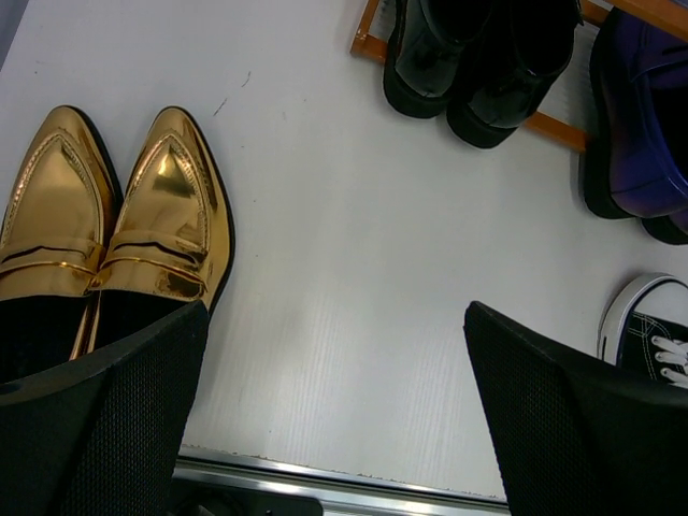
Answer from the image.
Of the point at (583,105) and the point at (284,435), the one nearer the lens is the point at (284,435).
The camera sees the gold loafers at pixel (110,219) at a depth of 36 centimetres.
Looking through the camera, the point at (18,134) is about 39 centimetres away.
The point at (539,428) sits 10 centimetres from the camera.
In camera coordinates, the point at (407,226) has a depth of 45 centimetres.
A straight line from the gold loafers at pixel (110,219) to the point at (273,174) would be 16 centimetres long.
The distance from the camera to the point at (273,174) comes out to 43 centimetres.
